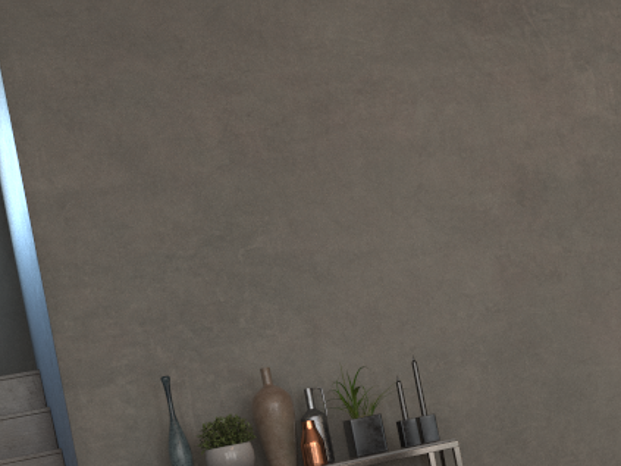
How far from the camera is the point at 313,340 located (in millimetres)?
4583

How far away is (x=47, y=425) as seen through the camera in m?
5.39

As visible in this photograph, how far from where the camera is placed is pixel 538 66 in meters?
4.98

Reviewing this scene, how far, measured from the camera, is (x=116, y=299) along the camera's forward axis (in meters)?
4.46

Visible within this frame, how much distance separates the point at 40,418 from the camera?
5390mm

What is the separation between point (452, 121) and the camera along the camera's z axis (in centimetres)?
486

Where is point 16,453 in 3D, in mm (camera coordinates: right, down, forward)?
(-1176, 892, 5343)

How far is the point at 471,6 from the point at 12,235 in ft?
7.47

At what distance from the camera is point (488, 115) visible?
4.90 meters

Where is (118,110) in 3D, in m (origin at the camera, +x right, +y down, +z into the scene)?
(-0.64, -0.40, 4.58)

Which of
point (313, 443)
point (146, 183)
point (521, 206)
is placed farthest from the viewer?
point (521, 206)

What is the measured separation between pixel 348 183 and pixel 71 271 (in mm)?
1015

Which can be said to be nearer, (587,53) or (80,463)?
(80,463)

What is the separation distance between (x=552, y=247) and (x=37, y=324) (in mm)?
2012

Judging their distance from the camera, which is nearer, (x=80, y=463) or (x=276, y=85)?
(x=80, y=463)

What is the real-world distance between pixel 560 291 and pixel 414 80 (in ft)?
3.12

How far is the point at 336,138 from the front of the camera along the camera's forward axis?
4.74 metres

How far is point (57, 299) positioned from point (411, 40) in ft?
5.22

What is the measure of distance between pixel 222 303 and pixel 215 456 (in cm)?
59

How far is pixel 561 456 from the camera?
15.5 ft

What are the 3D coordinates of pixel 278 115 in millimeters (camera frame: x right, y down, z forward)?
(-108, -410, 4708)

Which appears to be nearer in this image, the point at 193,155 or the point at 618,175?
the point at 193,155

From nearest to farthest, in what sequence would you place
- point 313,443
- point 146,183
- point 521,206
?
point 313,443 < point 146,183 < point 521,206
